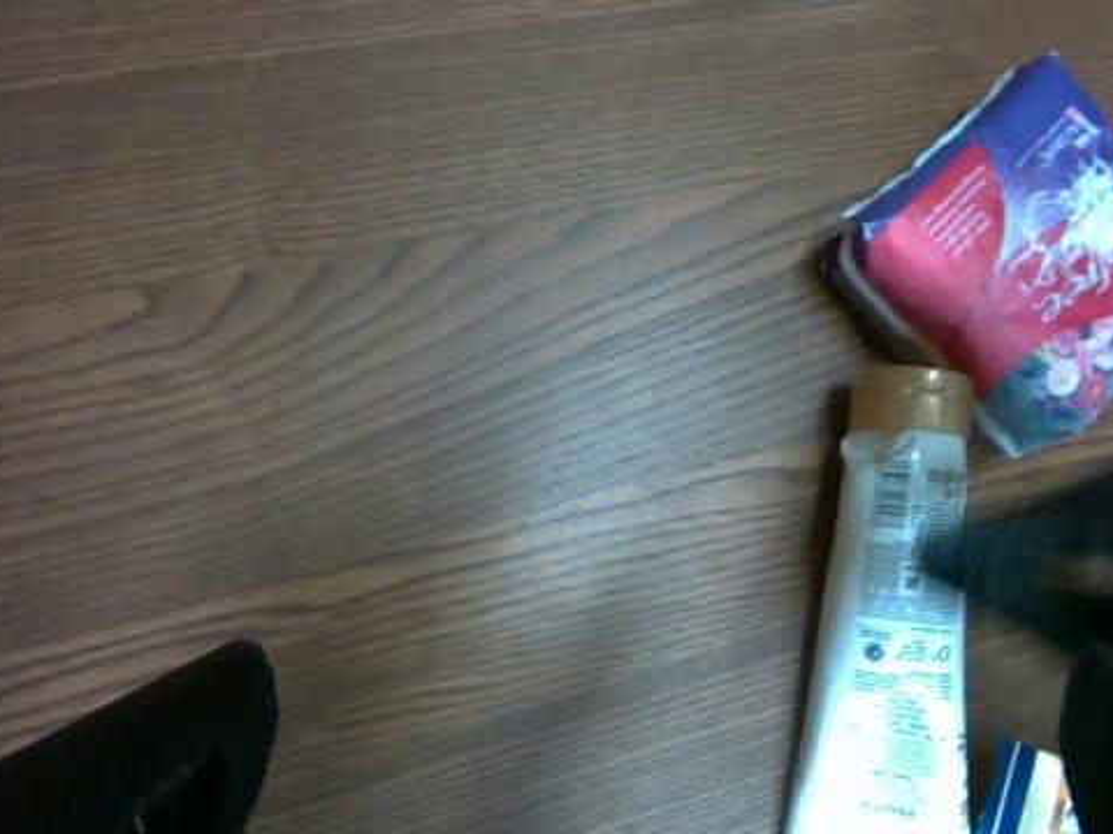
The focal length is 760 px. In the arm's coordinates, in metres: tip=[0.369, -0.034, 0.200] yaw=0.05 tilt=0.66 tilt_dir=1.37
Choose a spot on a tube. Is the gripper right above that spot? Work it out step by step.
Tube: at (879, 763)
Going straight down, the gripper lands at: (552, 595)
Offset right in the picture: about 0.125 m
Offset up in the picture: about -0.062 m
Picture right, in the arm's axes = (cos(yaw), sin(yaw)) = (cos(0.05), sin(0.05)) = (0.999, 0.050)
Picture up, in the arm's axes = (-sin(yaw), cos(yaw)) = (-0.050, 0.999)
Move = offset right * picture right + offset up * picture up = 0.125 * (0.999, 0.050) + (-0.062) * (-0.050, 0.999) = (0.128, -0.056) m
Target = tip + move = (0.369, -0.034) + (0.128, -0.056) = (0.497, -0.090) m
Distance to move = sqrt(0.128^2 + (-0.056)^2) = 0.140 m
Lined up (within 0.02 m)? 0.140 >= 0.02, so no
